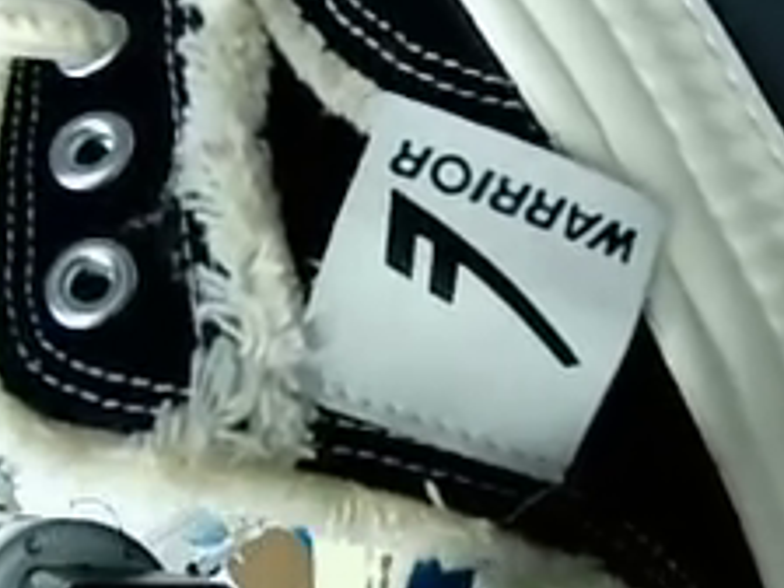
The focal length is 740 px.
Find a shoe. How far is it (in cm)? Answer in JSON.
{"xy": [400, 225], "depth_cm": 8.1}
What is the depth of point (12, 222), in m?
0.081
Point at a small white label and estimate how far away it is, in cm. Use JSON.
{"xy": [484, 274], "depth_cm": 8.1}
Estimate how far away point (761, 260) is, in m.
0.084
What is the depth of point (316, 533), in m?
0.080
